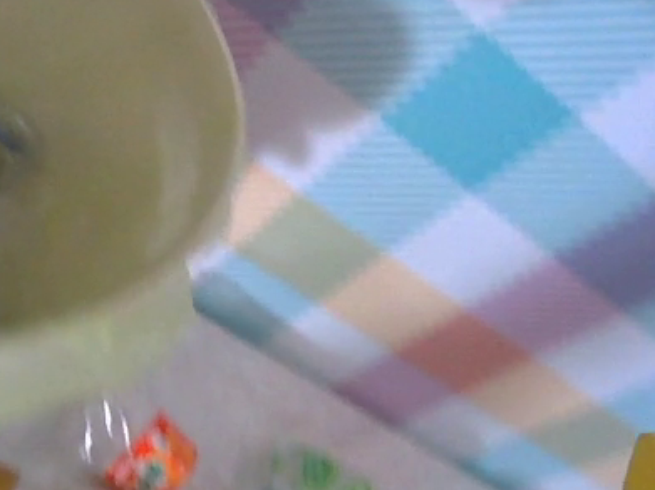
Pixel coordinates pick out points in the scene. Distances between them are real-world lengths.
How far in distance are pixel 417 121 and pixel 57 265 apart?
9.47 inches

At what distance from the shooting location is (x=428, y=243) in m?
0.507

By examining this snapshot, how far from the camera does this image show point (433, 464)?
68.3 centimetres

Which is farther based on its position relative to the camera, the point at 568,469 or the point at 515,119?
the point at 568,469

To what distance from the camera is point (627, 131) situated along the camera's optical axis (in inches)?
16.50

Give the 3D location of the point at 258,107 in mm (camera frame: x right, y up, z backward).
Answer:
(-47, 93, -439)

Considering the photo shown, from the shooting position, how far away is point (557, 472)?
711 millimetres

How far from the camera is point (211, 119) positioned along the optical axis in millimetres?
265

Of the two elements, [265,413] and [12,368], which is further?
[265,413]

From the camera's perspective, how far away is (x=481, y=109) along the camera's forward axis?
42.1 cm

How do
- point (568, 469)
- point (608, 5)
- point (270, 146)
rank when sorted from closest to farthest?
point (608, 5), point (270, 146), point (568, 469)

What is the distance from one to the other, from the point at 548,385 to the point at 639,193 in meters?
0.227

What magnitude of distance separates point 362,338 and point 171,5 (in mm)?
378

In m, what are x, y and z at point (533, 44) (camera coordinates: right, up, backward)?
(0.120, 0.118, -0.386)

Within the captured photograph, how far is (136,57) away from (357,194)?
0.220m

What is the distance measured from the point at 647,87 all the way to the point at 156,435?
376 millimetres

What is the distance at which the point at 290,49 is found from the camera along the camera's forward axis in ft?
1.333

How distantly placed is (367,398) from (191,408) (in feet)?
0.654

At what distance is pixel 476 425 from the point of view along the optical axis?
26.36 inches

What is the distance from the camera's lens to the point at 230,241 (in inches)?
20.96

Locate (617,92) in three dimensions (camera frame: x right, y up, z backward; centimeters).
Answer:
(17.4, 9.2, -40.2)

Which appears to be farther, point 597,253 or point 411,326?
point 411,326

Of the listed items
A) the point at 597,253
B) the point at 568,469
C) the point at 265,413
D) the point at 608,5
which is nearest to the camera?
the point at 608,5
